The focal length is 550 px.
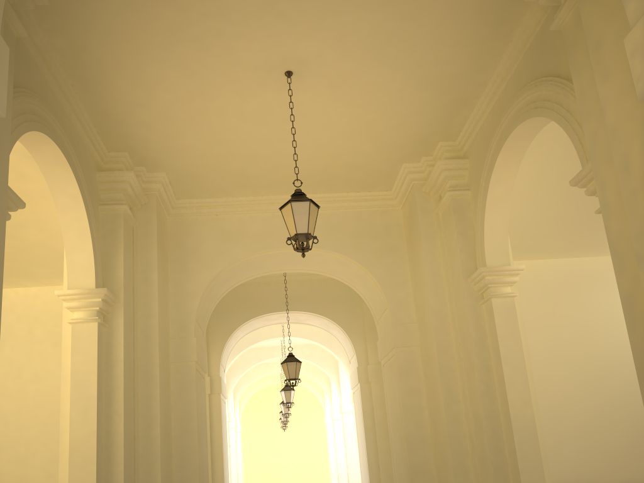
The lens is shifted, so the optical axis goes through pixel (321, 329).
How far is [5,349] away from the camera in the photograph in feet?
45.7

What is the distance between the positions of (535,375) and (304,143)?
31.4ft

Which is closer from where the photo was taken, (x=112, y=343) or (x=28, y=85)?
(x=28, y=85)

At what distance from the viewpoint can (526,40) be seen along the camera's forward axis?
676 centimetres

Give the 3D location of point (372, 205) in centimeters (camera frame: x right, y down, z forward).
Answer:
(98, -238, 1062)

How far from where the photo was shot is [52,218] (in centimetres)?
1072

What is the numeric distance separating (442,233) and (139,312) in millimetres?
5186

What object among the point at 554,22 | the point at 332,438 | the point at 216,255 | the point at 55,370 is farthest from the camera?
the point at 332,438

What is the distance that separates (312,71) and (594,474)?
12.4 meters

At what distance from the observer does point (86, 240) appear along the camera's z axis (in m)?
7.61

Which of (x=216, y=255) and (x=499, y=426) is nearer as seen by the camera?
(x=499, y=426)

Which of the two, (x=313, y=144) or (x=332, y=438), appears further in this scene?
(x=332, y=438)

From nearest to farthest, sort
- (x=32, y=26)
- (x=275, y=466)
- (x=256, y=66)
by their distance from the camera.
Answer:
1. (x=32, y=26)
2. (x=256, y=66)
3. (x=275, y=466)

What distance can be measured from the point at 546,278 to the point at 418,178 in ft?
24.8

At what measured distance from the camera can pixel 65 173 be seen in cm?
703

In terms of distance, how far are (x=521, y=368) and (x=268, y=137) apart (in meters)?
5.14

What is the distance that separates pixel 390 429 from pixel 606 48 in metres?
7.88

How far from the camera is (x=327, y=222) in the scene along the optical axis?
10.5m

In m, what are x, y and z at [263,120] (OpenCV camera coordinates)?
(-0.85, -3.06, 8.08)

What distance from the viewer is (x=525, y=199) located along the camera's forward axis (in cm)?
1171

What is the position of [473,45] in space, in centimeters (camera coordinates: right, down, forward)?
(191, -357, 693)

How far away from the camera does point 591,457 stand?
14439 mm

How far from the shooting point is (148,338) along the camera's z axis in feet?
28.7
